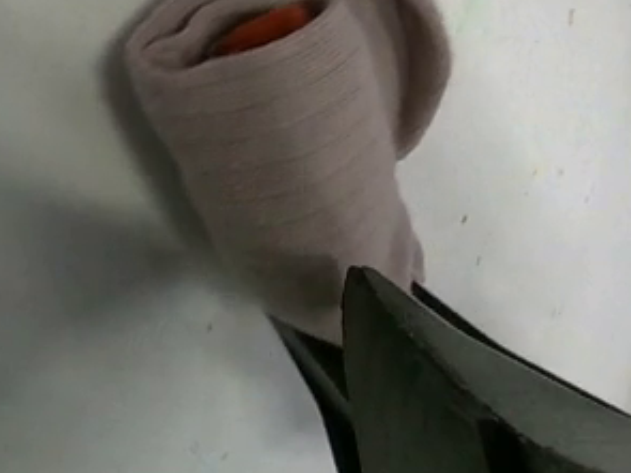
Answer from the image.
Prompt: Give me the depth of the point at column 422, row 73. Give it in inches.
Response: 7.6 inches

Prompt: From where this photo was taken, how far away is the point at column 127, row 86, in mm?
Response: 157 millimeters

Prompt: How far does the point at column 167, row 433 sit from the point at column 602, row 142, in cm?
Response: 22.0 centimeters

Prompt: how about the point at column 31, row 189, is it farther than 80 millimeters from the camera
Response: yes

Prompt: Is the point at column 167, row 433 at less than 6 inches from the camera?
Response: no

